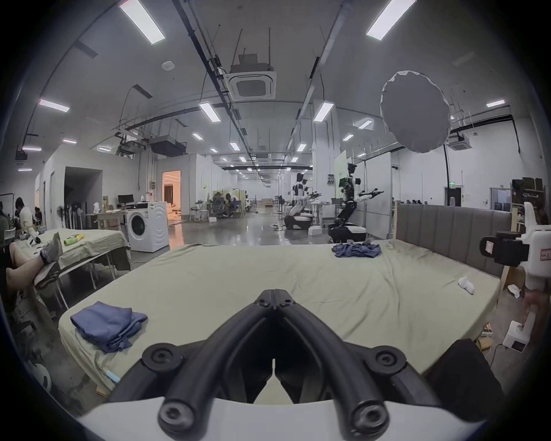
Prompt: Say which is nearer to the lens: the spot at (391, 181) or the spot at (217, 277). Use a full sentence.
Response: In the comparison between the spot at (391, 181) and the spot at (217, 277), the closer to the camera is the spot at (217, 277).

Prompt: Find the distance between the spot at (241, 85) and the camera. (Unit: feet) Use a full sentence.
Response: From where the picture was taken, the spot at (241, 85) is about 8.4 feet away.

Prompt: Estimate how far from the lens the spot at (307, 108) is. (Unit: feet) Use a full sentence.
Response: In this image, the depth of the spot at (307, 108) is roughly 19.6 feet.

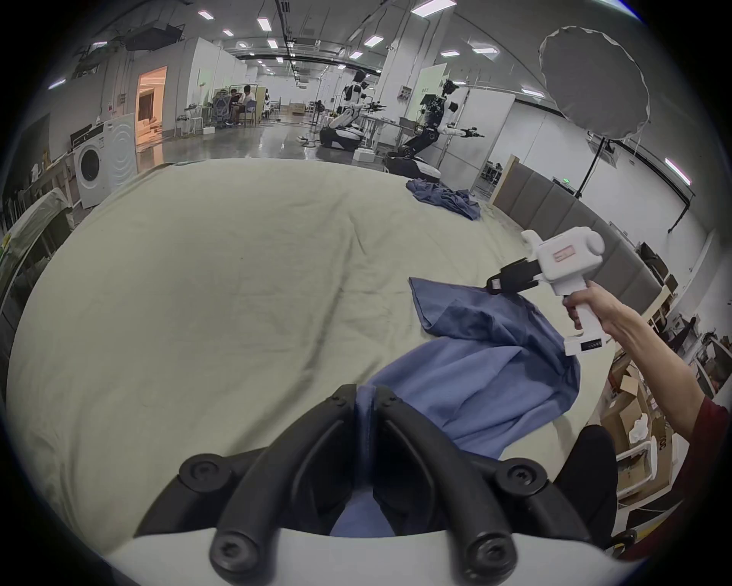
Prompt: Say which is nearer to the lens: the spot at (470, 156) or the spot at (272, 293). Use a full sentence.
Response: In the comparison between the spot at (470, 156) and the spot at (272, 293), the closer to the camera is the spot at (272, 293).

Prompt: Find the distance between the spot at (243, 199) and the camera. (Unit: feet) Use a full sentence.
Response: From where the picture was taken, the spot at (243, 199) is about 1.4 feet away.

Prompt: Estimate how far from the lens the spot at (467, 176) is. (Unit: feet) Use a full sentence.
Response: In this image, the depth of the spot at (467, 176) is roughly 8.3 feet.

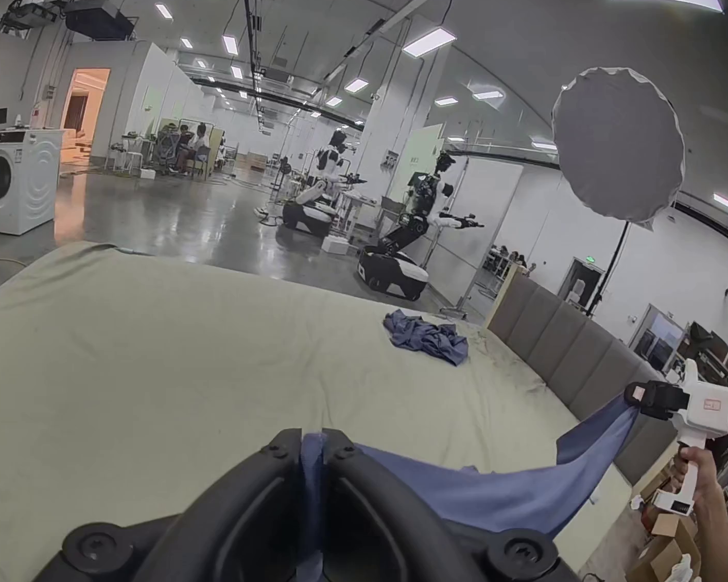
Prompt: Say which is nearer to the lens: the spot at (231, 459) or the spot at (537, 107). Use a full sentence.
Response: In the comparison between the spot at (231, 459) and the spot at (537, 107), the closer to the camera is the spot at (231, 459).

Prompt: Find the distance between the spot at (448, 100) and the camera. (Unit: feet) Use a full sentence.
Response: From where the picture was taken, the spot at (448, 100) is about 22.9 feet away.

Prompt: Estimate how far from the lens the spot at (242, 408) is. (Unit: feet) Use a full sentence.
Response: In this image, the depth of the spot at (242, 408) is roughly 1.5 feet.

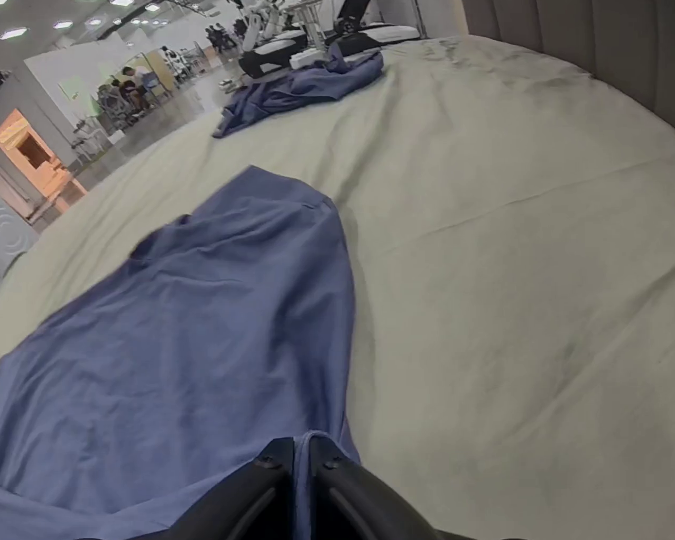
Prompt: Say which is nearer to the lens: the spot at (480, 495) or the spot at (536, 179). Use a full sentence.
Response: In the comparison between the spot at (480, 495) and the spot at (536, 179), the closer to the camera is the spot at (480, 495).

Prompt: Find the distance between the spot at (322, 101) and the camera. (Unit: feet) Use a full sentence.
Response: From where the picture was taken, the spot at (322, 101) is about 1.6 feet away.

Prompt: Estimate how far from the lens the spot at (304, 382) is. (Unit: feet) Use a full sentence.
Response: In this image, the depth of the spot at (304, 382) is roughly 0.5 feet.

